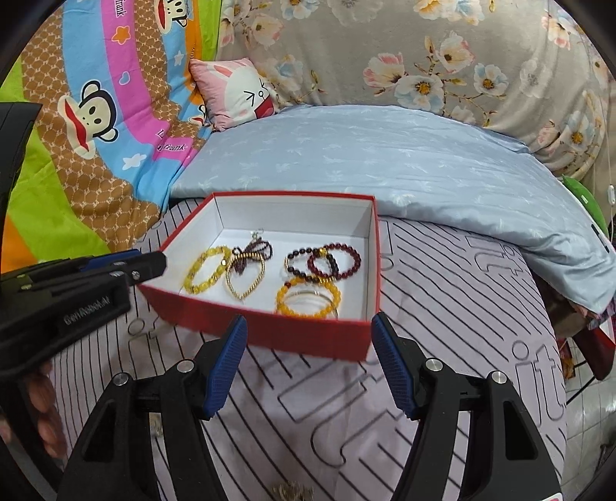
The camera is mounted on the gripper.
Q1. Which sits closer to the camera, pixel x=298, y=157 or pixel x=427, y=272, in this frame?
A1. pixel x=427, y=272

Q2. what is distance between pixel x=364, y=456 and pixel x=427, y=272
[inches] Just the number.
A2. 8.4

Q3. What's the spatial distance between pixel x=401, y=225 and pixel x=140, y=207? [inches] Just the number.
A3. 20.3

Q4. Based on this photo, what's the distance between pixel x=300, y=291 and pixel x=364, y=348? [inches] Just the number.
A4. 4.0

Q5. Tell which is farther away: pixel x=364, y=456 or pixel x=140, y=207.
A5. pixel x=140, y=207

